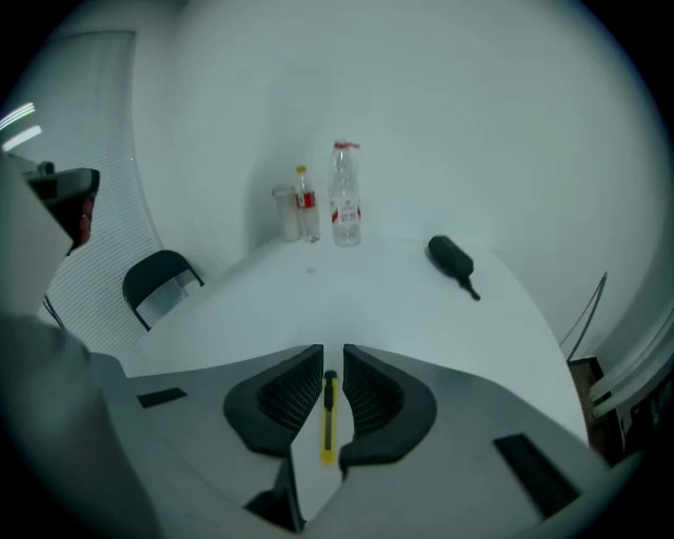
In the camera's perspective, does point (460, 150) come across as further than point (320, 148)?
No

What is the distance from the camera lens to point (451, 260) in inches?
12.91

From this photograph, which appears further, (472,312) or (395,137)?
(395,137)

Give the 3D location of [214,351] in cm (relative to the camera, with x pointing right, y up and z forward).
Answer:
(-20.8, -14.6, 21.0)

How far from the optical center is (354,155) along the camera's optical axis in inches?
15.50

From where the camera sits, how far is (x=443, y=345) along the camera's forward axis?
0.199m

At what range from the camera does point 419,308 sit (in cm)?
26.8

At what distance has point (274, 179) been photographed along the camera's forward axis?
53.5 cm

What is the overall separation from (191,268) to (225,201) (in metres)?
0.496

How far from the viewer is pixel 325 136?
416 millimetres

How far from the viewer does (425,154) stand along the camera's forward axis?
361 millimetres

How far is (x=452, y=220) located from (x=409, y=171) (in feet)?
0.672

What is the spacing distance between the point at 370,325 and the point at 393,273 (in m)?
0.164

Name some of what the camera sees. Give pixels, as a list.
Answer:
- yellow utility knife (329, 416)

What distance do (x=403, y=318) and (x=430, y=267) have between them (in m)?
0.191

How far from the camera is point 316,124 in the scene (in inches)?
15.86

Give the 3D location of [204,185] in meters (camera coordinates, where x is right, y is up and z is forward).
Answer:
(-0.695, 0.417, 0.639)

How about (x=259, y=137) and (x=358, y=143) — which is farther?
(x=259, y=137)
